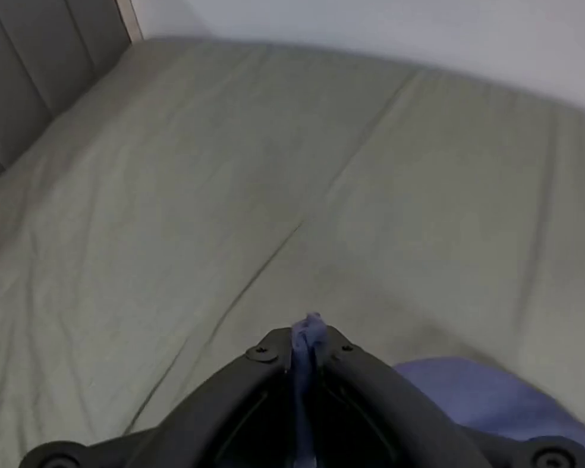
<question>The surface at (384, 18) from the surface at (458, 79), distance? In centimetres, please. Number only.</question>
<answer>18.5</answer>
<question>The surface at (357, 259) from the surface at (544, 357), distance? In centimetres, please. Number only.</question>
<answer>24.6</answer>
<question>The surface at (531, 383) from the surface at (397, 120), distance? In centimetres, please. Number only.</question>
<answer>41.1</answer>
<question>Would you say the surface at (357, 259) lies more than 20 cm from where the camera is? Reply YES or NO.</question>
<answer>YES.</answer>
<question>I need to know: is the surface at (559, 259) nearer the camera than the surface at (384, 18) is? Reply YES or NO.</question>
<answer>YES.</answer>
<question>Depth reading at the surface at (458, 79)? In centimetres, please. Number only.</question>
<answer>54.4</answer>
